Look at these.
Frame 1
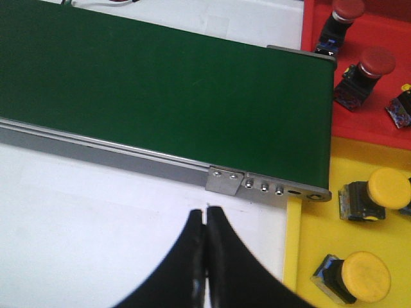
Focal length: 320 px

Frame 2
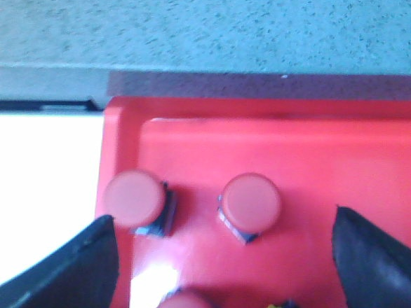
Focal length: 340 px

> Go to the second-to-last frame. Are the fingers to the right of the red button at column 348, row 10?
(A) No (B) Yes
(A) No
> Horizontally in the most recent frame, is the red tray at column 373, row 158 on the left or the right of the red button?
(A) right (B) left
(A) right
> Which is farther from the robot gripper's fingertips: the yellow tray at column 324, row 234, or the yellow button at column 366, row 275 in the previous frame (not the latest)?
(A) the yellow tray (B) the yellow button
(A) the yellow tray
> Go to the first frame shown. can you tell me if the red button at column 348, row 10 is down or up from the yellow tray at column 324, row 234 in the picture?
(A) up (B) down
(A) up
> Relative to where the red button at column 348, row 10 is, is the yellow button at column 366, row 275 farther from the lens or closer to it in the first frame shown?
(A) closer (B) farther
(A) closer
